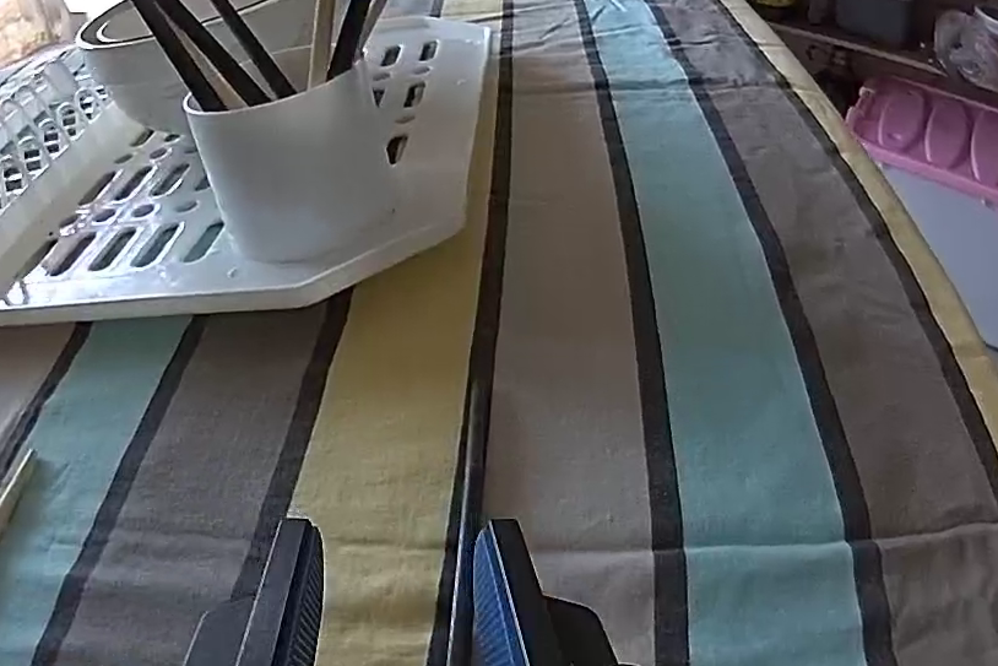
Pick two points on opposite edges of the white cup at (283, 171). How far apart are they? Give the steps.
Physical size ≈ 6.3 cm
Edge pixels: (211, 188), (385, 148)
Size in pixels = √((385 − 211)² + (188 − 148)²) = 179 px
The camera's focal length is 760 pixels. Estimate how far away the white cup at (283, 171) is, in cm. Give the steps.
Distance from the camera = focal length × physical size / size in pixels = 760 × 6.3 / 179 = 26.7 cm
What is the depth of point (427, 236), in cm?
25.7
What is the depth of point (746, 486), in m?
0.181
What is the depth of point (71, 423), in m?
0.242
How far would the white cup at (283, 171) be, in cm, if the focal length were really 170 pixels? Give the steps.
Distance from the camera = focal length × physical size / size in pixels = 170 × 6.3 / 179 = 6.0 cm
